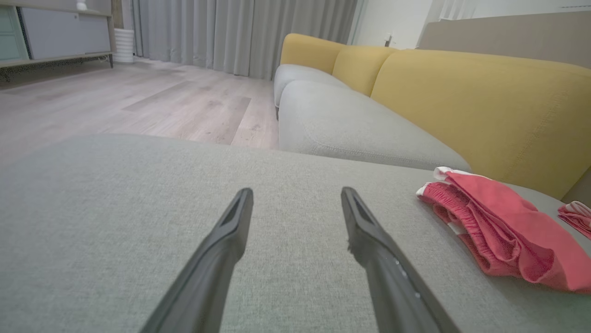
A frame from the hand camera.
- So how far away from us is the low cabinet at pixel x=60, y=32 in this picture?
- 62 in
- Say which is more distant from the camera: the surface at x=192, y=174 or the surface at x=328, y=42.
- the surface at x=328, y=42
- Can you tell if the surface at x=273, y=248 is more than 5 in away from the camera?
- yes
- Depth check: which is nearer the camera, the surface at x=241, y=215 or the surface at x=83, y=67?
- the surface at x=241, y=215
